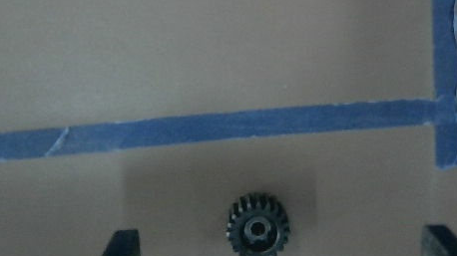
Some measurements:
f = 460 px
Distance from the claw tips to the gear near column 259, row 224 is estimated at 0.8 cm.
